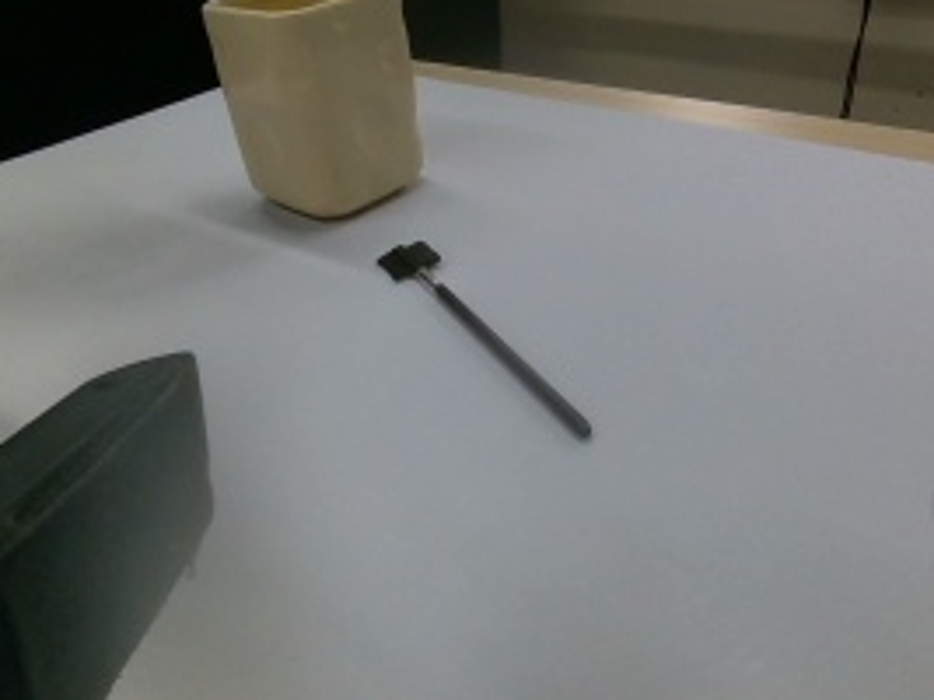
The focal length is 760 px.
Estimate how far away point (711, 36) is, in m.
1.503
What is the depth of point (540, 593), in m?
0.206
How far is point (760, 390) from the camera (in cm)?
26.7
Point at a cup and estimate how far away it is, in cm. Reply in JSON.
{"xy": [309, 47], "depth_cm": 36.0}
